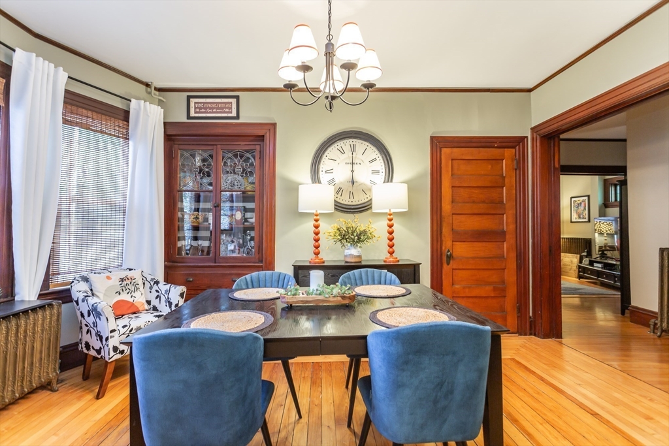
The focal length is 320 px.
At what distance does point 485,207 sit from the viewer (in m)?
3.48

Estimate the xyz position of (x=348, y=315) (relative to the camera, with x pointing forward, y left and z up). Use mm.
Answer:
(1573, -68, -452)

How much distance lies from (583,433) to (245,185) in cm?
335

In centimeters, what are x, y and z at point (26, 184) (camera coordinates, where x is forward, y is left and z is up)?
(235, 225, 28)

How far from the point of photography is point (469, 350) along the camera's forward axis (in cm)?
115

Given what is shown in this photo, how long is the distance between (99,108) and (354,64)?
262 centimetres

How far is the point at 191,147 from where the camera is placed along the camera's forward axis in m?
3.54

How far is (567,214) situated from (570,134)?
442 centimetres

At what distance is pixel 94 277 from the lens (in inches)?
102

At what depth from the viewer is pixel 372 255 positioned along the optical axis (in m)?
3.43

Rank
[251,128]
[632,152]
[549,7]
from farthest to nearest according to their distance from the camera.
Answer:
[632,152], [251,128], [549,7]

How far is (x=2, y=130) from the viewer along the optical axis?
7.65 feet

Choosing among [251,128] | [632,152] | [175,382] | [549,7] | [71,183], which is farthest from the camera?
[632,152]

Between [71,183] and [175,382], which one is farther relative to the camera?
[71,183]

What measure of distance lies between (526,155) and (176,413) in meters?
3.81

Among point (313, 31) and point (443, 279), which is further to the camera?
point (443, 279)

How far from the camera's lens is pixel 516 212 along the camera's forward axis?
348cm

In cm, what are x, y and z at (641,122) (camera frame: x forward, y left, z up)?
(396, -377, 124)

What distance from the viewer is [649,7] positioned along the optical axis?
7.13ft

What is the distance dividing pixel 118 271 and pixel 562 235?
963cm

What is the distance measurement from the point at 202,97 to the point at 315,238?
197cm

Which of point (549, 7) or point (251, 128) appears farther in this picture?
point (251, 128)

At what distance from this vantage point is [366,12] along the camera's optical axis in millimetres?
2213
